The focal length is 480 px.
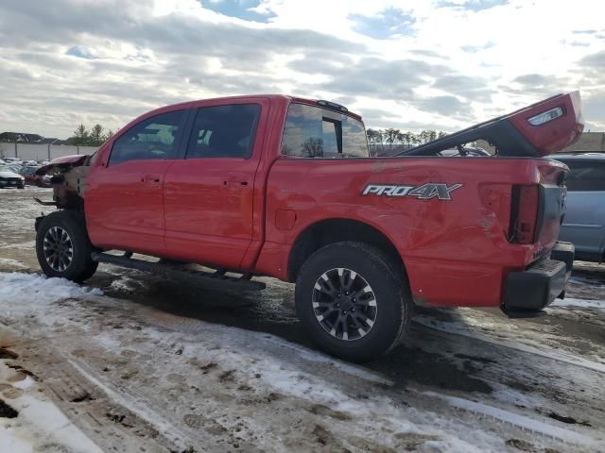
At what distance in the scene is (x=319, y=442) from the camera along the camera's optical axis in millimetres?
2551

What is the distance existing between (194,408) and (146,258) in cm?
481

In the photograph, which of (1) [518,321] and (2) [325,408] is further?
(1) [518,321]

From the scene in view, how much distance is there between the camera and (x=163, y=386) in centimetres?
311

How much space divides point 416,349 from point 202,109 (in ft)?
9.60

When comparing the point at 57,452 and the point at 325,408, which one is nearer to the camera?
the point at 57,452

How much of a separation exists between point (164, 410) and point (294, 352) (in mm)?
1169

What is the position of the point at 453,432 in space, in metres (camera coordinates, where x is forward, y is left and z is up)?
(2.67, -0.83, -1.14)

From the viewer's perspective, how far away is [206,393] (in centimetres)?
303

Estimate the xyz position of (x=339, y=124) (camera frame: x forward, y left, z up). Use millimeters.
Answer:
(4961, -382, 1050)

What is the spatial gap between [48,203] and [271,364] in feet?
13.3

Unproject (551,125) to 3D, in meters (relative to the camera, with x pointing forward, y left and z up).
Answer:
(3.57, -1.83, 0.74)

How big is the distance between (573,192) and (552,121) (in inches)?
149

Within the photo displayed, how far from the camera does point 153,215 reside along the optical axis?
4.77 meters

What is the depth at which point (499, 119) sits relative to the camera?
12.2ft

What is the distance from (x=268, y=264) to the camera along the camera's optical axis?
4051 millimetres

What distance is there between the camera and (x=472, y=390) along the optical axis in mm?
3230

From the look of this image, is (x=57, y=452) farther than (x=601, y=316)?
No

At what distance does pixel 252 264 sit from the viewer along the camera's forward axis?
4.15 meters

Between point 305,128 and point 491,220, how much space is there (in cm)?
201

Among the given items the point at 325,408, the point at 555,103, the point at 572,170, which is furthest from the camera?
the point at 572,170

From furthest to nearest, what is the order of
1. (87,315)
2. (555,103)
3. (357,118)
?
(357,118) > (87,315) > (555,103)

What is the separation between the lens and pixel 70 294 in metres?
5.02
